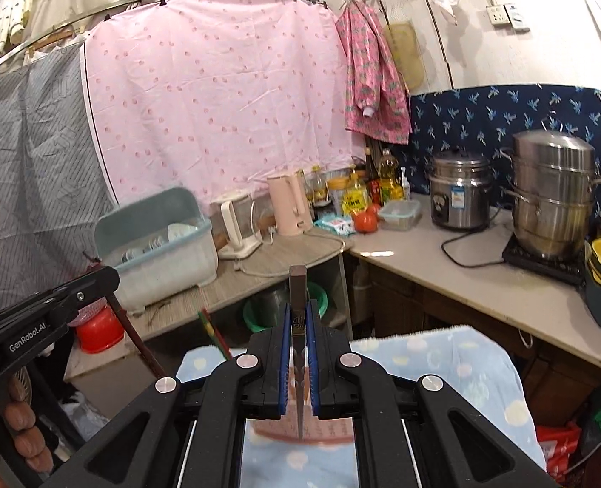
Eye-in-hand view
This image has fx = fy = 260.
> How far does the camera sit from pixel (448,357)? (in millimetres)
409 millimetres
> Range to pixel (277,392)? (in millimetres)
67 millimetres
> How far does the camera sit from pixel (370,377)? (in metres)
0.067 metres
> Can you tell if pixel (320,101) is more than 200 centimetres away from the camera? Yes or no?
No
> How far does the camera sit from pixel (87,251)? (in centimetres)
77.3 centimetres
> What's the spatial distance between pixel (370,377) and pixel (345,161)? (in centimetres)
131.4 centimetres
